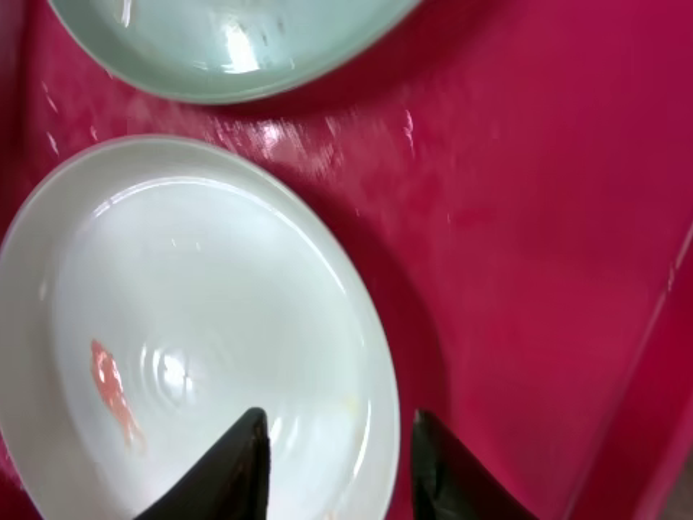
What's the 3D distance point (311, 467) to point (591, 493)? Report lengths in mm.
Approx. 94 millimetres

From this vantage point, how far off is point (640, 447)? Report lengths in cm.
Approx. 13.5 centimetres

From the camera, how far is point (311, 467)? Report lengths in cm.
Approx. 17.6 centimetres

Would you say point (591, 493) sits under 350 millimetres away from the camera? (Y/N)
Y

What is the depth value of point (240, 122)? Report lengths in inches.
Approx. 6.8 inches

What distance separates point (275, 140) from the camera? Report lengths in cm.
Approx. 16.9 centimetres

